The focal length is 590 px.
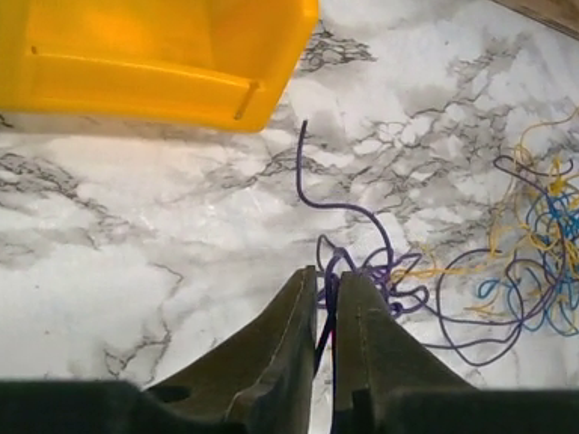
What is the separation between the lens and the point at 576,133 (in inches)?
20.52

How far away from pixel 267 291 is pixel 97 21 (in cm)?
15.4

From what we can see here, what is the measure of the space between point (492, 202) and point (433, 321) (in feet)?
0.37

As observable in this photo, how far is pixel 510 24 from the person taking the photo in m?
0.48

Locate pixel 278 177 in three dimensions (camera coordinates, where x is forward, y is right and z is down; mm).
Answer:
(328, -5, -22)

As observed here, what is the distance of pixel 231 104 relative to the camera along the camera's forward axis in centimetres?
27.4

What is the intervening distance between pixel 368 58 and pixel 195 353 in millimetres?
213

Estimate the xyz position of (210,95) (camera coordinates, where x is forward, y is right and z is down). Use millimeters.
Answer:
(266, -34, -54)

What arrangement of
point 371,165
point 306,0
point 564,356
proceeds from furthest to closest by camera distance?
point 564,356, point 371,165, point 306,0

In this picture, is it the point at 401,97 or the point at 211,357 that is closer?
the point at 211,357

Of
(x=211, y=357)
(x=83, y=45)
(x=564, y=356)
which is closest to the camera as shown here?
(x=211, y=357)

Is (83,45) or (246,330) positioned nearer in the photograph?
(246,330)

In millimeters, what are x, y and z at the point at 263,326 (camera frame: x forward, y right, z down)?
(105, -4, 19)

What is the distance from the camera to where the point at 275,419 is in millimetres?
82

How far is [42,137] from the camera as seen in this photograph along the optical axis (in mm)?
263

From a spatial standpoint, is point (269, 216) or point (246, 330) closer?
point (246, 330)

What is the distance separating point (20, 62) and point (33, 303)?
0.10 m

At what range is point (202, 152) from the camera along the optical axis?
0.30 meters

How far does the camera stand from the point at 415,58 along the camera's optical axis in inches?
15.93

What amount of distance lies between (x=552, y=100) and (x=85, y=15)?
1.303 feet

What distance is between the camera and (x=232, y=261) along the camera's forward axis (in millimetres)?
306

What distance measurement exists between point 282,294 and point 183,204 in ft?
0.59

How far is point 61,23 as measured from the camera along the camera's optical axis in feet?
0.89
